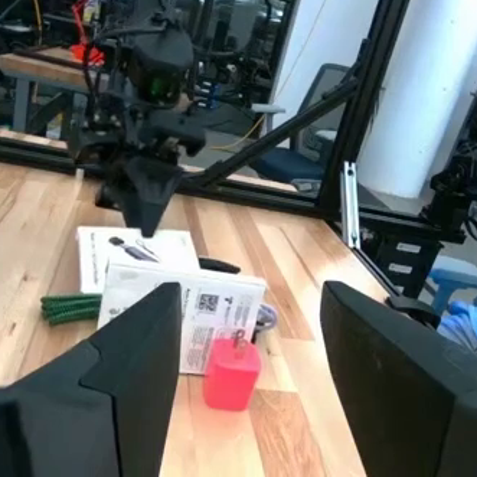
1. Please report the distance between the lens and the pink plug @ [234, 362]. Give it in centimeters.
32.6 centimeters.
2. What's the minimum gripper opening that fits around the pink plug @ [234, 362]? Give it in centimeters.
3.5 centimeters.
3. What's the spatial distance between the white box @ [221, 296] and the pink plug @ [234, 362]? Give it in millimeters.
47 millimeters.
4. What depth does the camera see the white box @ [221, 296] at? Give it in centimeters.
33.1 centimeters.
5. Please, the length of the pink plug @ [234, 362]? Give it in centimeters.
5.4 centimeters.
